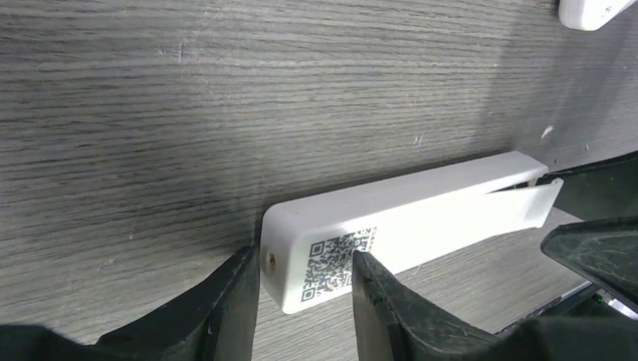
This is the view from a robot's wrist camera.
pixel column 547, row 287 distance to camera: 389 millimetres
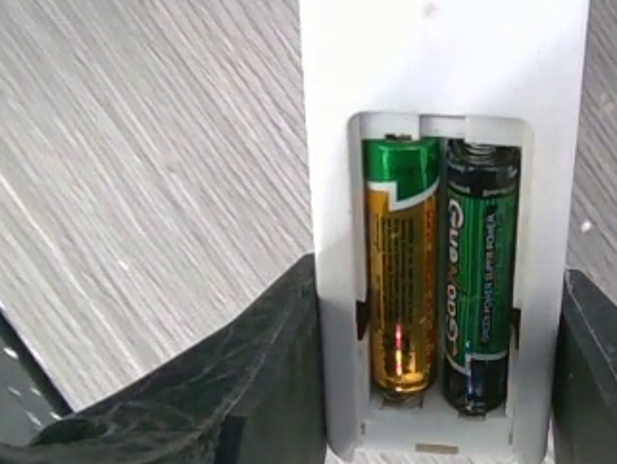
pixel column 168, row 459 distance to camera: 60 millimetres
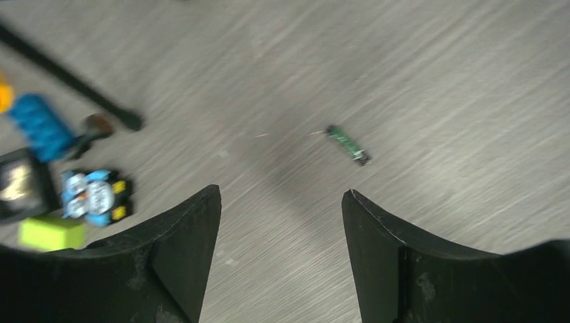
pixel column 107, row 87 distance to camera: 290 millimetres
